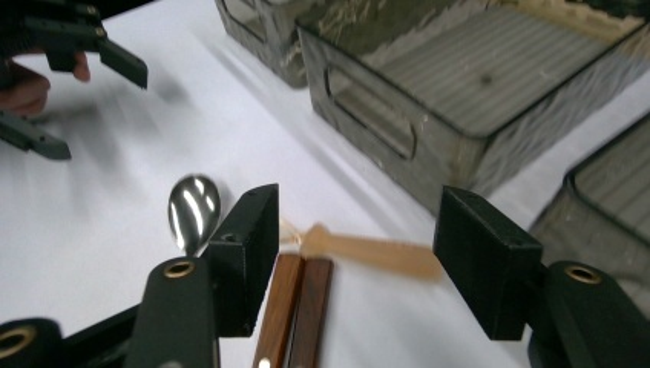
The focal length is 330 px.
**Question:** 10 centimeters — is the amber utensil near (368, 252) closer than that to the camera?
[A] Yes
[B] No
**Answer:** [B]

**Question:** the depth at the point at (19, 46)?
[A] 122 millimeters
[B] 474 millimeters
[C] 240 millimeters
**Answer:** [C]

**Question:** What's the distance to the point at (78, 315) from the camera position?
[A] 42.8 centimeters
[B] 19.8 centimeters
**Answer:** [B]

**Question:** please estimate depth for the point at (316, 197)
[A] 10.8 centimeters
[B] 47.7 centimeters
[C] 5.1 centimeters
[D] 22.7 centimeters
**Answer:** [D]

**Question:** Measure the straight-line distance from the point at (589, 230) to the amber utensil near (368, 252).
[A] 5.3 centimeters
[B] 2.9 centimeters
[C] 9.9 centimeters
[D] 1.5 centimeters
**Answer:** [C]

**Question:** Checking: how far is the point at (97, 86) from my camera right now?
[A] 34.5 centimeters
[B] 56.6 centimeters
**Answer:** [A]

